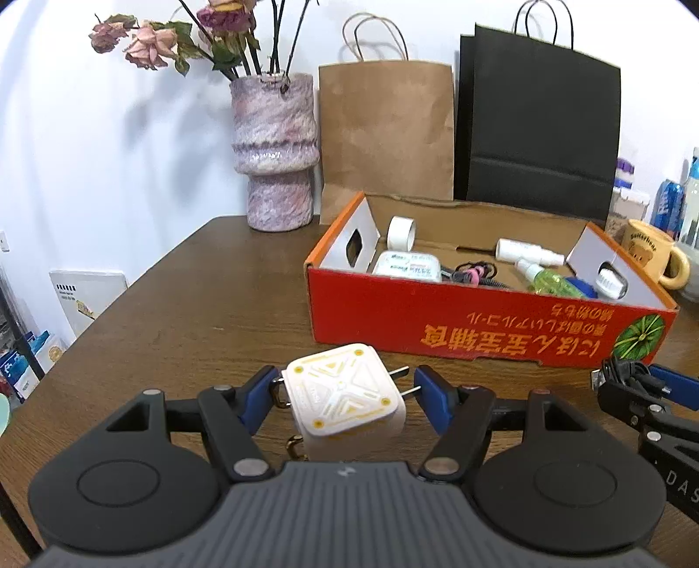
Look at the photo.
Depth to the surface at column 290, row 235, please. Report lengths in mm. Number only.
480

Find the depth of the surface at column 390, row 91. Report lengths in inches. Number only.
16

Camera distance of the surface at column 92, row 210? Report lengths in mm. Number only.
632

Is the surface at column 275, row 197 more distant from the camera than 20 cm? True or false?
True

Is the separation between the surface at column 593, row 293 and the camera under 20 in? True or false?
True

